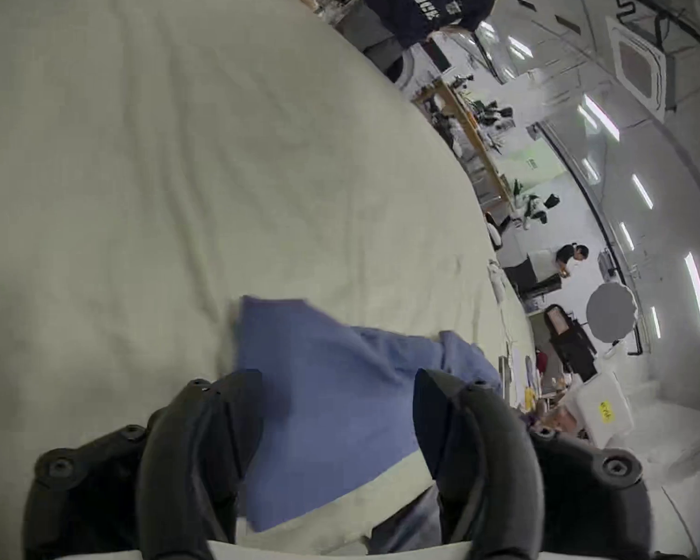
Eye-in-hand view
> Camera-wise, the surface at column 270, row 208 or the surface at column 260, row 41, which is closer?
The surface at column 270, row 208
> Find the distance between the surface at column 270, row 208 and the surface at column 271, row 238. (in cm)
2.7 centimeters
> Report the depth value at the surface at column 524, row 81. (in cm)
428.6 centimeters
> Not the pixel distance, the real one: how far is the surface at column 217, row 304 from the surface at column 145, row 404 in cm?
7.3 centimeters
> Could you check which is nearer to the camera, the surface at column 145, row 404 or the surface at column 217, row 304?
The surface at column 145, row 404
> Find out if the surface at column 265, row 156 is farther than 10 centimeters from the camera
Yes
